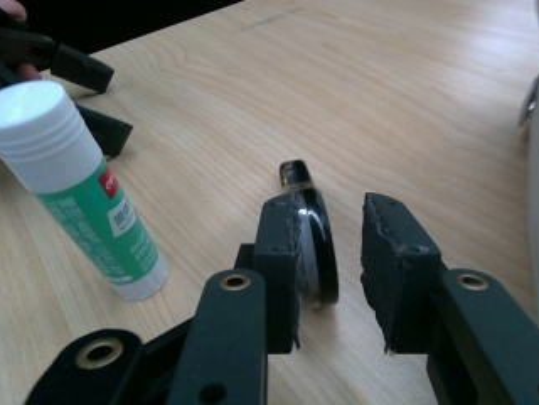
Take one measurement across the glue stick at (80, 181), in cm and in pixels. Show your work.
Physical size: about 9.6 cm
Endpoints: (3, 90), (164, 280)
Apparent size = sqrt((164 - 3)^2 + (280 - 90)^2) = 249 px
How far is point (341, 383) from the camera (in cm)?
13.7
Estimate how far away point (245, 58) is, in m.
0.331
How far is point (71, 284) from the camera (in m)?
0.176
